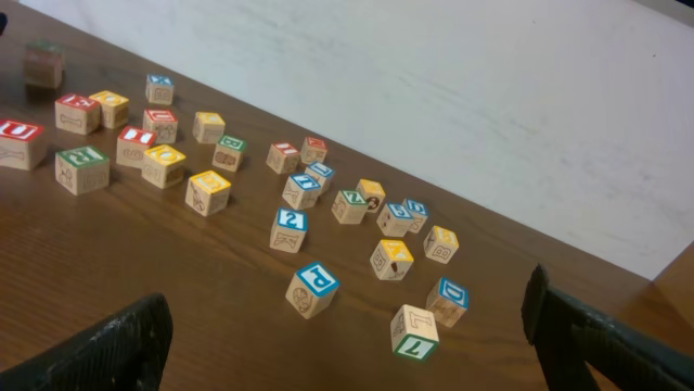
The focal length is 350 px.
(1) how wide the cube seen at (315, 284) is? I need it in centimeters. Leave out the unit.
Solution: 4.1
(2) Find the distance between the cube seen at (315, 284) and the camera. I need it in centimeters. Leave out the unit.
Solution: 29.1
